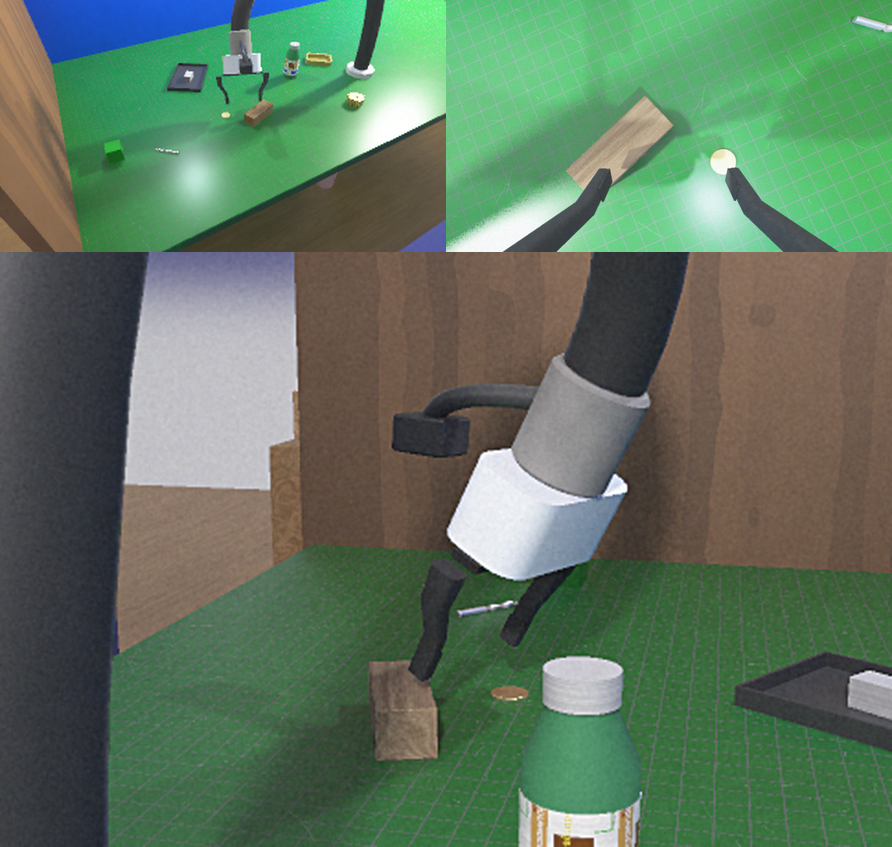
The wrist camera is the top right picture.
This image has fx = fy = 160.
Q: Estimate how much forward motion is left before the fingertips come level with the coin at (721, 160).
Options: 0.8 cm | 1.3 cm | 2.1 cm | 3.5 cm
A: 3.5 cm
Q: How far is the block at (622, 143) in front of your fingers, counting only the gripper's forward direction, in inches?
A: 0.8 in
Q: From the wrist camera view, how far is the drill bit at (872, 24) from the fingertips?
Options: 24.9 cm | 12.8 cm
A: 24.9 cm
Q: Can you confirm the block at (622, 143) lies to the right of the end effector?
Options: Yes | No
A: No
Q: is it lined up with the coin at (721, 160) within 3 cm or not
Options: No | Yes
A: No
